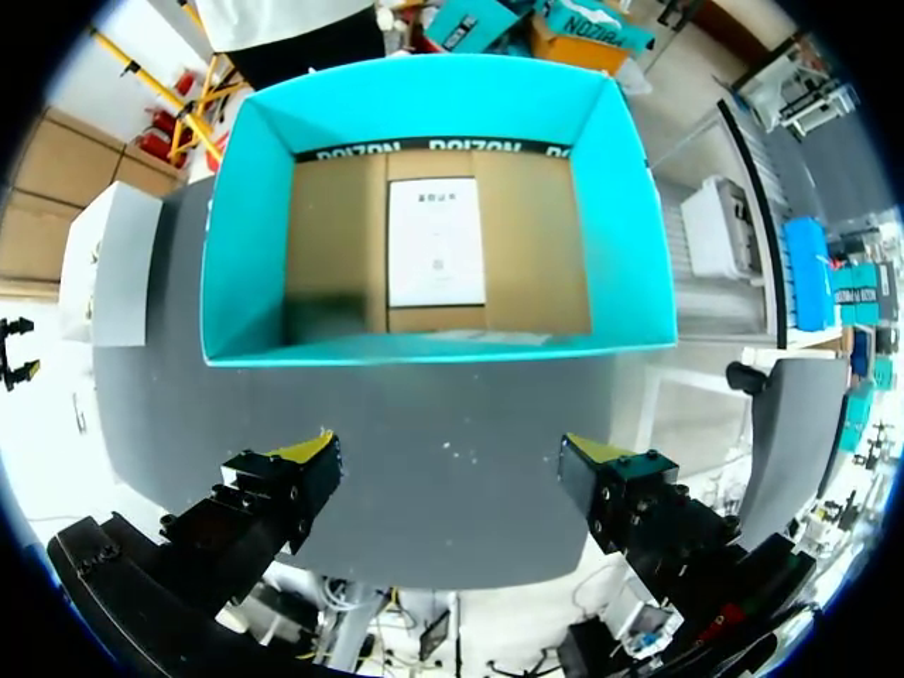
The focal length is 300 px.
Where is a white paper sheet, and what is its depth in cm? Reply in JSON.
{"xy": [435, 240], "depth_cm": 34.5}
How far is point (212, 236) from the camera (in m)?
0.194
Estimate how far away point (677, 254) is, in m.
0.349
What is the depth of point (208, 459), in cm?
34.6
